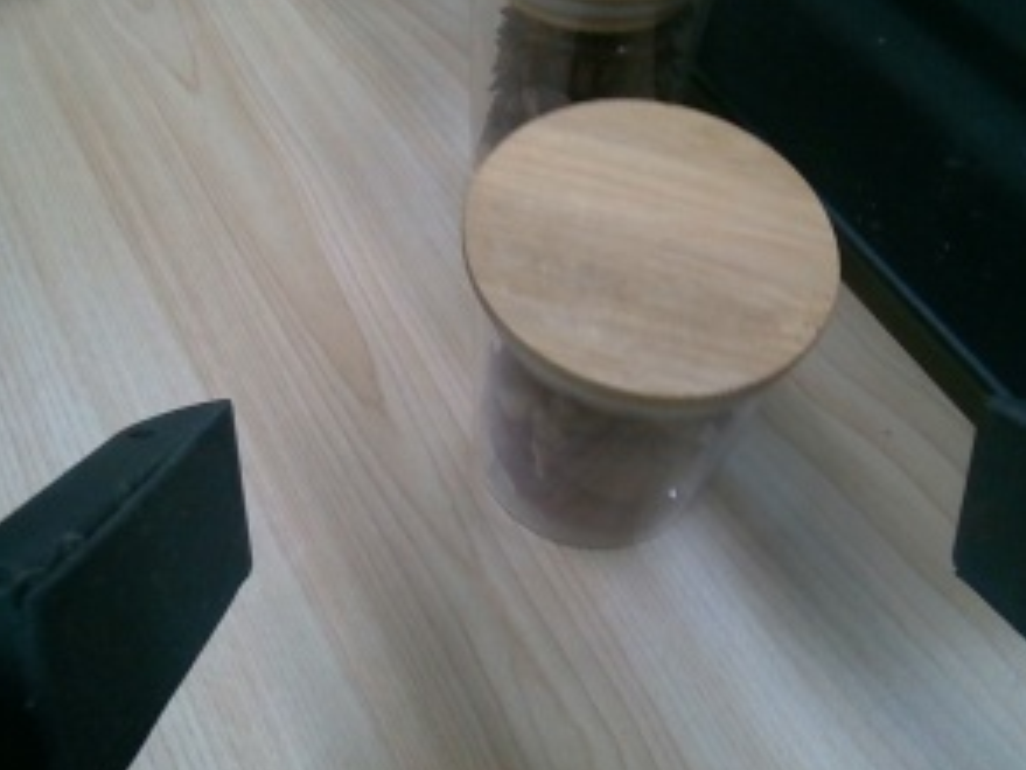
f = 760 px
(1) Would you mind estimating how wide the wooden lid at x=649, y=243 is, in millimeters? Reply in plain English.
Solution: The wooden lid at x=649, y=243 is approximately 65 mm in width.
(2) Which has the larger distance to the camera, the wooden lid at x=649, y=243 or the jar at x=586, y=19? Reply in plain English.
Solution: From the camera's viewpoint, the farther of the wooden lid at x=649, y=243 and the jar at x=586, y=19 is the jar.
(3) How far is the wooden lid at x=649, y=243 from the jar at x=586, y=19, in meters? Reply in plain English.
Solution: The real-world distance between the wooden lid at x=649, y=243 and the jar at x=586, y=19 is approximately 0.074 m.
